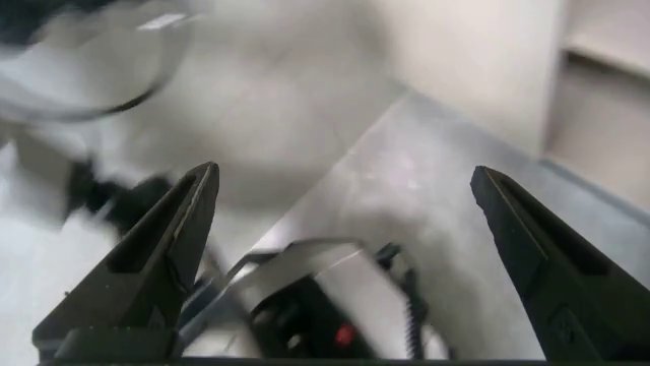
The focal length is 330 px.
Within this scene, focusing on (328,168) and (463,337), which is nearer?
(463,337)

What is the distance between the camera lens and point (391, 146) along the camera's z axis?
94.0cm

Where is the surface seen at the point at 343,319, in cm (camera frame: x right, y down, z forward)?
(3.5, 23.8, 58.4)

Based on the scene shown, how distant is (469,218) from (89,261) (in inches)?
34.17

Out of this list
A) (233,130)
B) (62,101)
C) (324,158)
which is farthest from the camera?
(324,158)

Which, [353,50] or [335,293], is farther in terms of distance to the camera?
[353,50]

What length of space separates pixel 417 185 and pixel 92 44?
28.65 inches

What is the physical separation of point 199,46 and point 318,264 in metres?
0.459

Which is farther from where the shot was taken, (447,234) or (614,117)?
(447,234)

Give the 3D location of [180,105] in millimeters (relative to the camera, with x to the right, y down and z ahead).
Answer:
(-280, -153, 649)

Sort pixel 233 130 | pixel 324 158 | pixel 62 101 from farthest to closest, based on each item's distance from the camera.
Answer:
pixel 324 158
pixel 233 130
pixel 62 101

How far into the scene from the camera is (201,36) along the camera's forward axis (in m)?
0.586

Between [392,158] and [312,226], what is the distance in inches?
11.68

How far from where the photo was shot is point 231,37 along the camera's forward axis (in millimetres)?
614

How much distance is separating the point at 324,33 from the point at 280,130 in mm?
247

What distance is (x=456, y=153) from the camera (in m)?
0.845

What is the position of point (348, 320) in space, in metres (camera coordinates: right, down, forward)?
(0.044, 0.238, 0.579)

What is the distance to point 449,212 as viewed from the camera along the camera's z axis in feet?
2.609

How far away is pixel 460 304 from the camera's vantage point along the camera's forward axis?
0.704 meters

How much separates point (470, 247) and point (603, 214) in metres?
0.255

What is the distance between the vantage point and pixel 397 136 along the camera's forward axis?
0.942 meters

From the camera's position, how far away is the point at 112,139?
0.620 m

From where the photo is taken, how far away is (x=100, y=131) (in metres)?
0.599
